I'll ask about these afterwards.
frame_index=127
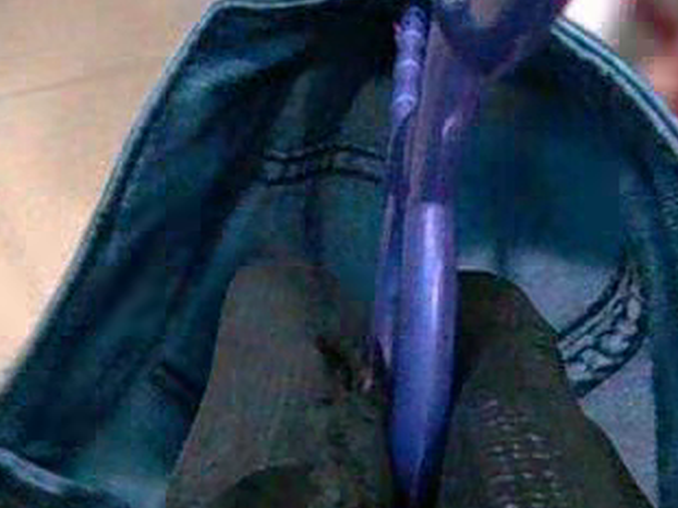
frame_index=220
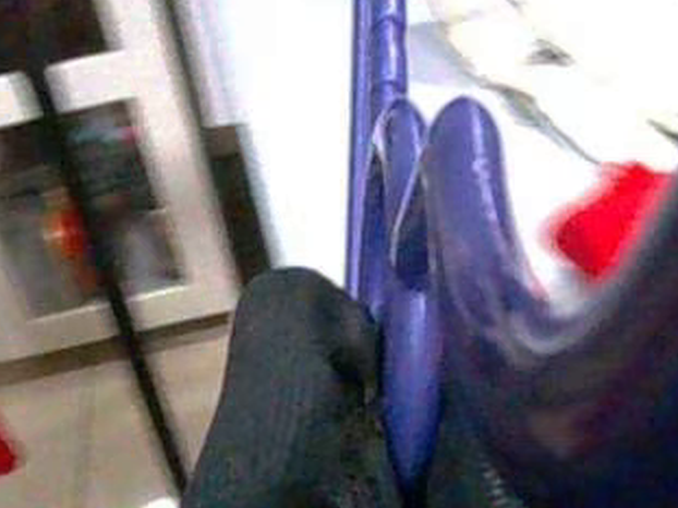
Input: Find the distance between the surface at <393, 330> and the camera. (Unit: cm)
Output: 8.1 cm.
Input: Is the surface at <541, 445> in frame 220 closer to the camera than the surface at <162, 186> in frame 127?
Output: Yes.
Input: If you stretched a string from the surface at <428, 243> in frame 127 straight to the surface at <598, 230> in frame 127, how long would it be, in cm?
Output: 6.2 cm.
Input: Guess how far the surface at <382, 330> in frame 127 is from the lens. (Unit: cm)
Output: 7.9 cm.
